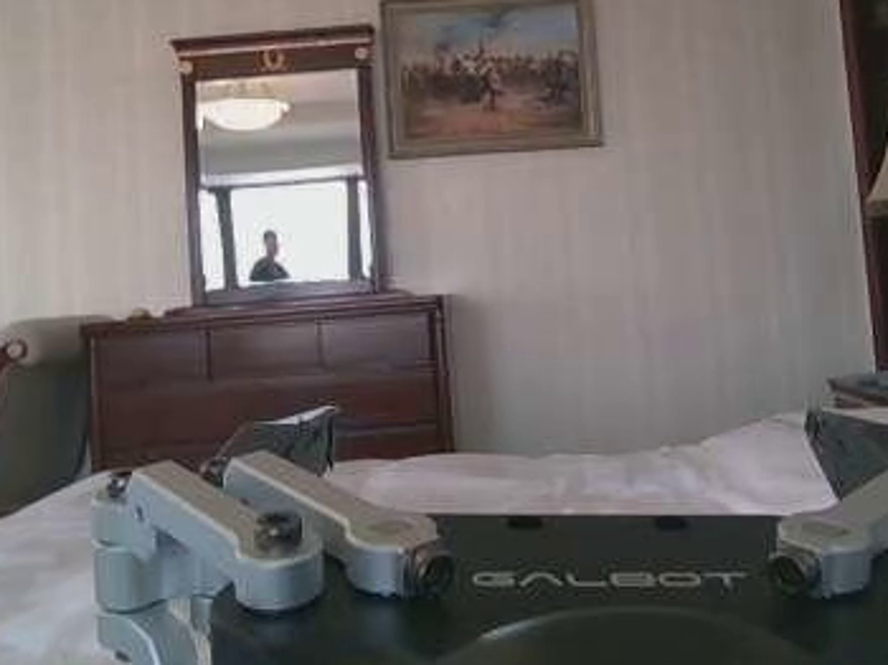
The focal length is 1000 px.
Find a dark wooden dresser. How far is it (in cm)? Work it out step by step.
Position in the image: (178, 376)
Edges: (93, 392), (447, 371)
Apparent size = √((447 - 93)² + (392 - 371)²) = 355 px
True size ≈ 110.2 cm
Distance from the camera = focal length · true size / apparent size = 1000 · 110.2 / 355 = 310.4 cm
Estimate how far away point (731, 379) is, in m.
3.585
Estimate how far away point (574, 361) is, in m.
3.581
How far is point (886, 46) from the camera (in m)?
3.563
